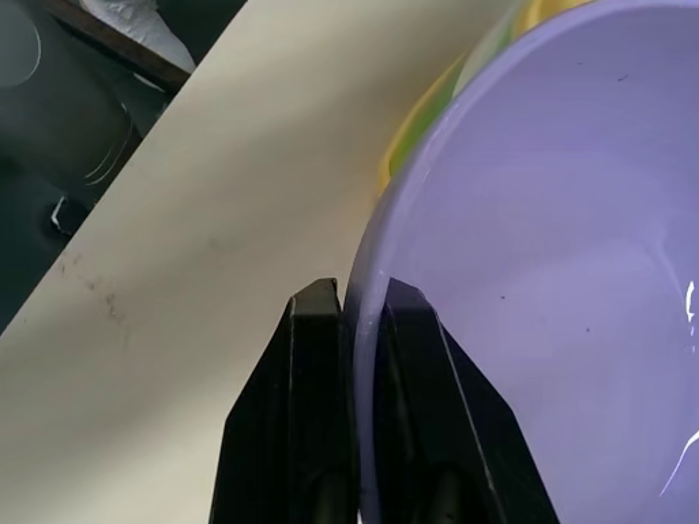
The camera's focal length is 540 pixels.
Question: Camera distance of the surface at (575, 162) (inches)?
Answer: 5.1 inches.

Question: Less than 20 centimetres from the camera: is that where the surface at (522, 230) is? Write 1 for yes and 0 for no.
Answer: 1

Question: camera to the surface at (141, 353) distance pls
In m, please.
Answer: 0.234 metres.

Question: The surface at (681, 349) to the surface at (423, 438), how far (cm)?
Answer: 12.0 centimetres.

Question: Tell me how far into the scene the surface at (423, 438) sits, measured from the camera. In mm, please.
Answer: 62 millimetres.

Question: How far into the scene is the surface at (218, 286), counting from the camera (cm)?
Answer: 25.3 centimetres.

